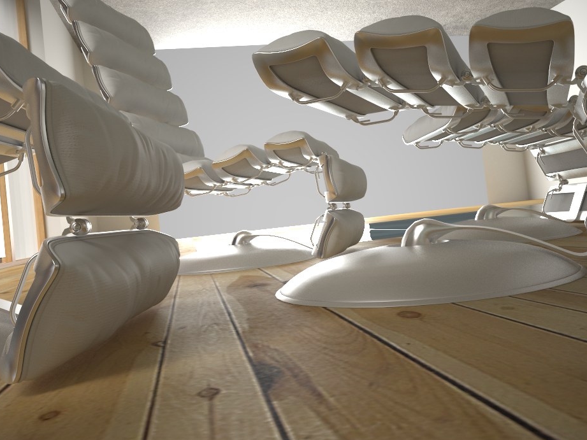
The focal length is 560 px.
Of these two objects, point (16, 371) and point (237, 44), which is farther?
point (237, 44)

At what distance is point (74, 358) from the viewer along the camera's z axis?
689 mm

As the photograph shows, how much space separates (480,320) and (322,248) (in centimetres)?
93

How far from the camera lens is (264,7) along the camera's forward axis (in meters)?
6.13

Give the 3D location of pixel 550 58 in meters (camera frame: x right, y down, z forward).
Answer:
(0.34, -0.21, 0.74)

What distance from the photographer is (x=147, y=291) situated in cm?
81

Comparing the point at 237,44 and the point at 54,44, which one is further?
the point at 237,44

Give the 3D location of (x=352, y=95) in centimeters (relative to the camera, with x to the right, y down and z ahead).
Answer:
(11, -23, 104)

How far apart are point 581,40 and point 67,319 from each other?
7.53 meters

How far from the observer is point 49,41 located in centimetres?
518

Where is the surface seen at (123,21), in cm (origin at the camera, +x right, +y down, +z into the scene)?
(-62, -72, 202)

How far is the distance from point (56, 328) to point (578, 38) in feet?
24.9

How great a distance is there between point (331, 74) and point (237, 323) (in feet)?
1.31

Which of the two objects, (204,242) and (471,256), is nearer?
(471,256)

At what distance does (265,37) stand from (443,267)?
22.3 feet

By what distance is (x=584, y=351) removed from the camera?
487 mm

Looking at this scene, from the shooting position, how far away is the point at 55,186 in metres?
0.53

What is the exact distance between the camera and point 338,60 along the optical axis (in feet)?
2.77

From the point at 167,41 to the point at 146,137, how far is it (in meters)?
6.62

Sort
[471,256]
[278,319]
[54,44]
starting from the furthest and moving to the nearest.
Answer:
[54,44], [471,256], [278,319]

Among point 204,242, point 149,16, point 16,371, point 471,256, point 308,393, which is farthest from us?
point 149,16

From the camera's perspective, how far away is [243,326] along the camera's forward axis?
0.78 meters

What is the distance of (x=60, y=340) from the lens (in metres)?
0.55
